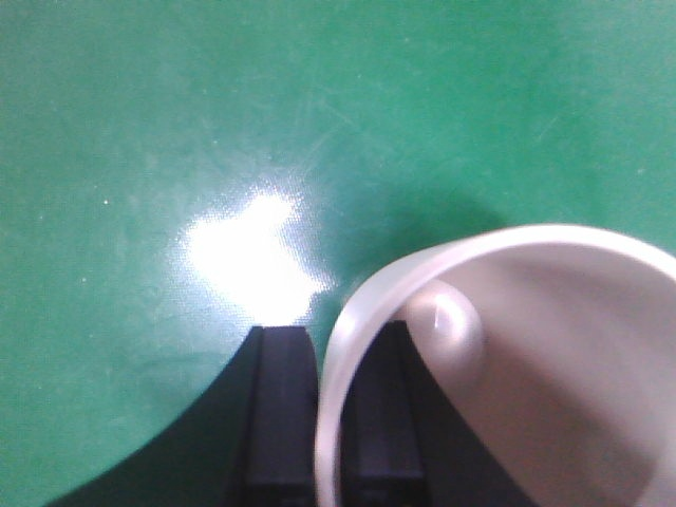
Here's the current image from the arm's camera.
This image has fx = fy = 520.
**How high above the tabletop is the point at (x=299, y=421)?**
110 mm.

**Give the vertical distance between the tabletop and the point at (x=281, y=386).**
104 mm.

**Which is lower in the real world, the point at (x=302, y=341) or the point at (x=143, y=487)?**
The point at (x=302, y=341).

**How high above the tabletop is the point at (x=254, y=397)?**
108 mm.

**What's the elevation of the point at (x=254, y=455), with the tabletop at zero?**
117 mm.

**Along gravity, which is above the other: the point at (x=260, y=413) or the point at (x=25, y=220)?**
The point at (x=260, y=413).

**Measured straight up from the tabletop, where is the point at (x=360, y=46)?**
0 mm.

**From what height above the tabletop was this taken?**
196 mm.

